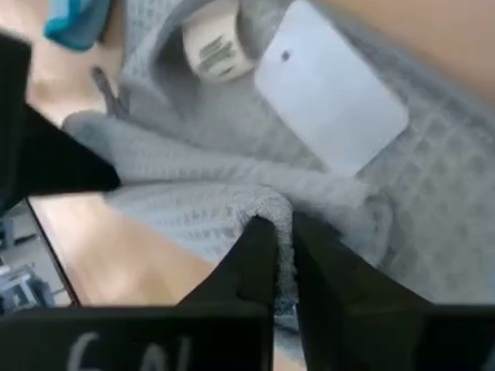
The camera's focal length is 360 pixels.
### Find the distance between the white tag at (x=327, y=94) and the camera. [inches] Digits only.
4.7

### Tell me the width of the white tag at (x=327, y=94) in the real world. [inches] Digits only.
1.4

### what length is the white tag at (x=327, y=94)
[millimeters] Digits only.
54

